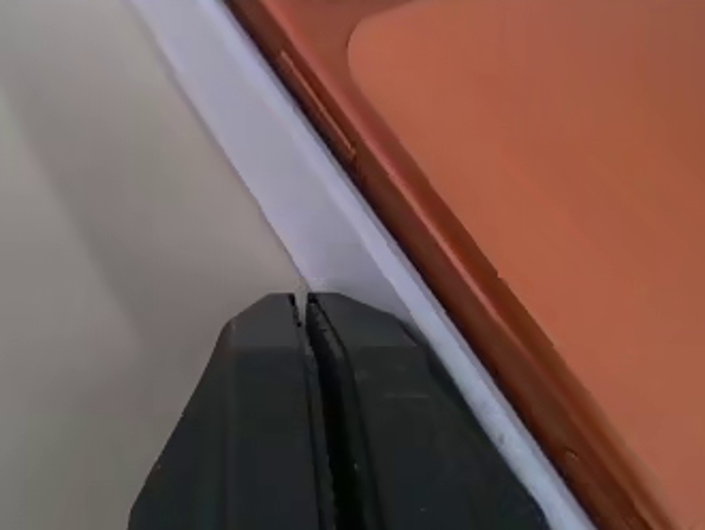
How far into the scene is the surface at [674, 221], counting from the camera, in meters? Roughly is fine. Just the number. 0.09
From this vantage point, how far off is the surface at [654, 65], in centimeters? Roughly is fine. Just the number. 10
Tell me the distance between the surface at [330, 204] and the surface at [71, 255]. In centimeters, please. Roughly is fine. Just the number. 3
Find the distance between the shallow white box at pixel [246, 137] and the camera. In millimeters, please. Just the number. 102
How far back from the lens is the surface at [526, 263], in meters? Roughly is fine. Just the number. 0.09
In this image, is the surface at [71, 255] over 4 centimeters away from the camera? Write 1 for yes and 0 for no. 1
